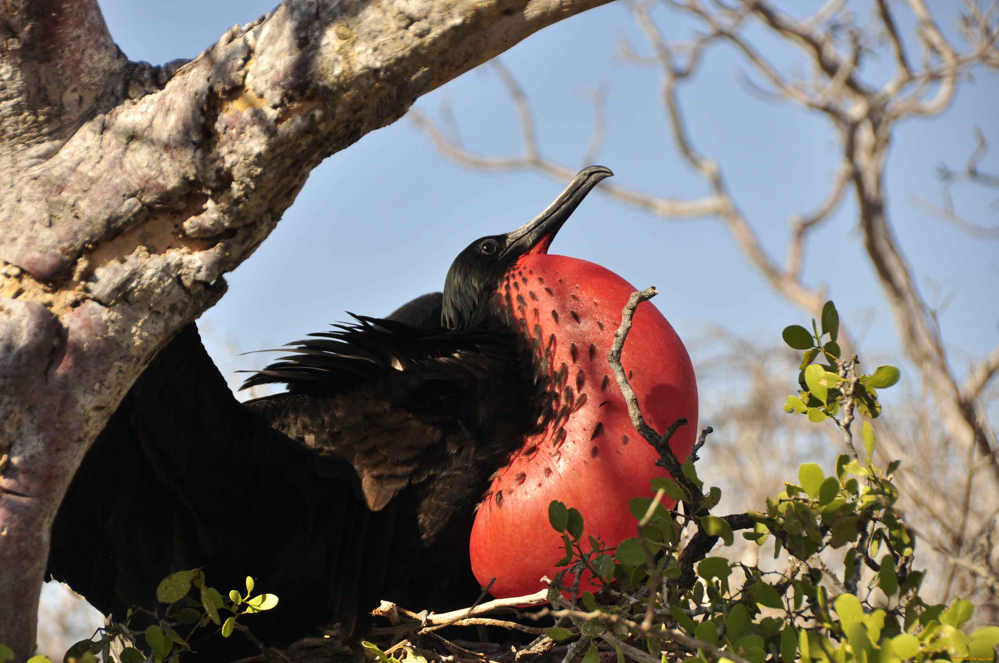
What is the distance between the point at column 512, row 519 and the frigatebird at column 321, row 457, measured point to point (m)? Use a full sentence.
A straight line from the point at column 512, row 519 to the frigatebird at column 321, row 457 would be 0.166 m long.
Distance from camera to the point at column 241, row 457: does it exceed 2 m? Return a boolean.
false
the depth at the frigatebird at column 321, row 457 (m)? Use a full sentence.
From the lens, the frigatebird at column 321, row 457 is about 1.045 m away.
